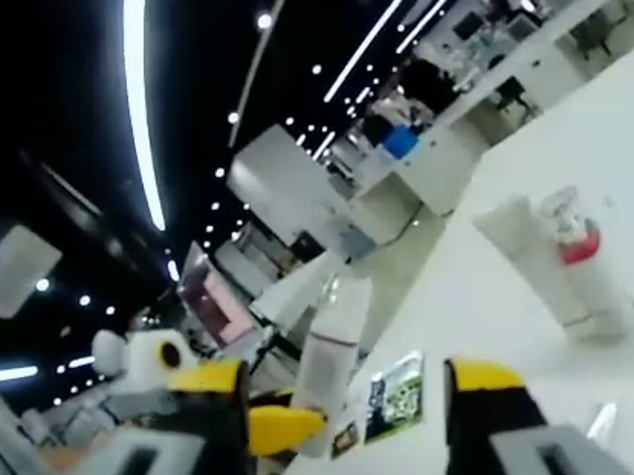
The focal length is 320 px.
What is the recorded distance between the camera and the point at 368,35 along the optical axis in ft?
14.84

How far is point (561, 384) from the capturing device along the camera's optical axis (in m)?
0.22

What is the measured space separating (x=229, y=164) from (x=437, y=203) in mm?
3533

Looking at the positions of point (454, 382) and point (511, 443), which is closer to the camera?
point (511, 443)

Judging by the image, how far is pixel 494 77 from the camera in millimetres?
2157

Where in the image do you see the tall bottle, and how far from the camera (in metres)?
[333,352], 0.169 metres

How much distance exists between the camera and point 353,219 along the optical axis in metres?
3.97

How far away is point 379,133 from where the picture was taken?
3.67m

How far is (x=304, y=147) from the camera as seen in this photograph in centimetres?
533.5

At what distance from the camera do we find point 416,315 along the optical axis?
60.6cm

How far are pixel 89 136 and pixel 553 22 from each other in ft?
13.87

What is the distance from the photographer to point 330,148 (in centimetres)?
517.8

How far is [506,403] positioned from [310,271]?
2.15 m

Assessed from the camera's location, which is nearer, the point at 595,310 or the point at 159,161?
the point at 595,310

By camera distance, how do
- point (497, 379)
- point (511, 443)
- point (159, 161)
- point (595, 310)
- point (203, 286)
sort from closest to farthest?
1. point (511, 443)
2. point (497, 379)
3. point (595, 310)
4. point (203, 286)
5. point (159, 161)

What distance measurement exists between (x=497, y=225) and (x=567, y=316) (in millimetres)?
129

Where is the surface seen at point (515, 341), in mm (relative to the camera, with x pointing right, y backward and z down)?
(244, -329, 135)

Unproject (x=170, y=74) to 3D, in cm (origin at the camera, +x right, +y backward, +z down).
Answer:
(-144.4, -254.2, -152.5)
